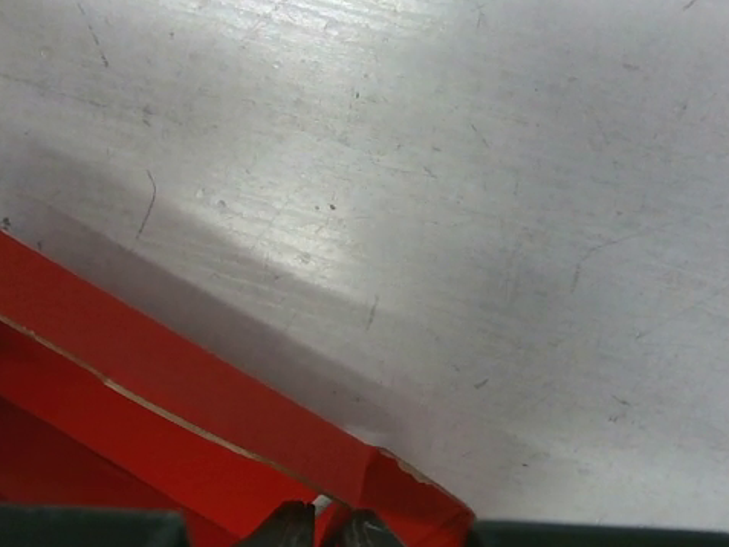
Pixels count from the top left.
The spot at (650, 414) to the spot at (40, 237), how far in meters? 0.17 m.
Which one is deeper in the image, the spot at (268, 480) or the spot at (451, 20)? The spot at (268, 480).
Looking at this photo, is the spot at (341, 472) farther from the camera than the spot at (226, 300)? No.
the spot at (40, 237) further than 0.07 m from cam Yes.
the depth at the spot at (650, 414) in meters? 0.16 m.
Give me the depth of the spot at (101, 170). Use meters. 0.15 m.
